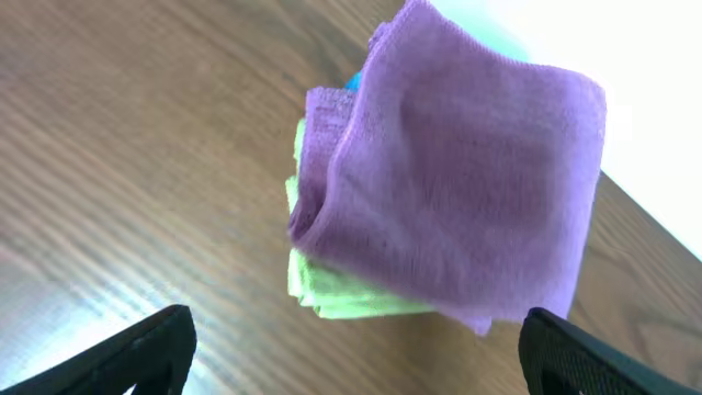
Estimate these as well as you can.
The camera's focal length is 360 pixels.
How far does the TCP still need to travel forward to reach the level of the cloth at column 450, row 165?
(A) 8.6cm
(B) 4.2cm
A

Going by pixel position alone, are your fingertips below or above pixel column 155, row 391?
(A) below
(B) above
B

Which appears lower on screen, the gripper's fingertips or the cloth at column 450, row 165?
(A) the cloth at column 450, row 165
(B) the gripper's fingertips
B

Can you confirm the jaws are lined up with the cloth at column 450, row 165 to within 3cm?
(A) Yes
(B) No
B

